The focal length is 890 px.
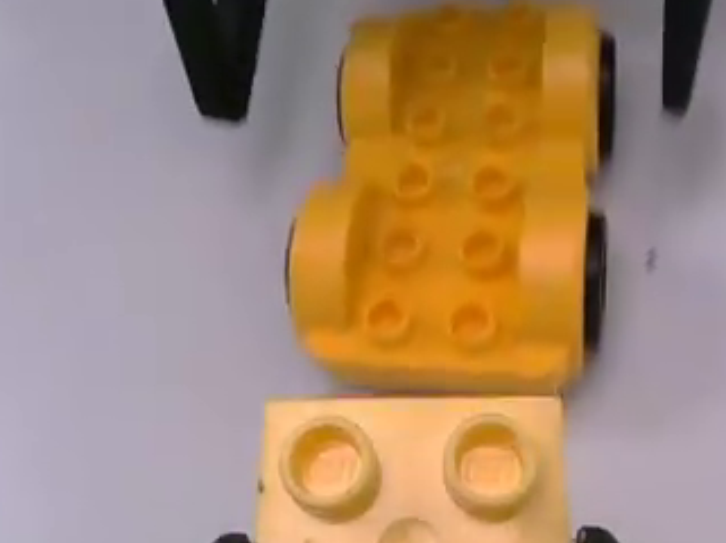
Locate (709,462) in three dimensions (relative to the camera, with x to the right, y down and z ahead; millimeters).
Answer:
(64, 35, 160)

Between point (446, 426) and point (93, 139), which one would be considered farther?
point (93, 139)

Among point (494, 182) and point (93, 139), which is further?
point (93, 139)

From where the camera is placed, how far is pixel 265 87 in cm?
24.0

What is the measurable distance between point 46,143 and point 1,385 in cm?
7.4

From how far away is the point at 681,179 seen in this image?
194 mm

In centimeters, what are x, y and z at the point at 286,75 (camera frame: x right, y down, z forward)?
(-2.1, -5.3, 24.1)

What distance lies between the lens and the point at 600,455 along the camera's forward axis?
166 mm

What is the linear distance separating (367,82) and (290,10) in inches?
2.99

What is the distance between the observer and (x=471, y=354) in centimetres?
16.0

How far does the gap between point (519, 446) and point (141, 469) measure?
11.9 centimetres

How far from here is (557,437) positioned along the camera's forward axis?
90 mm

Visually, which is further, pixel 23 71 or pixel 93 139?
pixel 23 71

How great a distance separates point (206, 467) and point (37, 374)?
5.1cm

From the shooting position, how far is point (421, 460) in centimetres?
9.0

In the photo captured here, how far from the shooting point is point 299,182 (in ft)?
0.720

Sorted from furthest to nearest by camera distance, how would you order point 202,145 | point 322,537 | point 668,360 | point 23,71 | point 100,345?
point 23,71, point 202,145, point 100,345, point 668,360, point 322,537

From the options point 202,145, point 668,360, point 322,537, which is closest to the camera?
point 322,537

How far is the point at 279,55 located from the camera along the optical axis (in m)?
0.246

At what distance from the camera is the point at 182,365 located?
19.9 centimetres

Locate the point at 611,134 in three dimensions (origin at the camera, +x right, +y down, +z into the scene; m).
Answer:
(0.056, -0.031, 0.195)

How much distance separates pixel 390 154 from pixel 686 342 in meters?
0.071
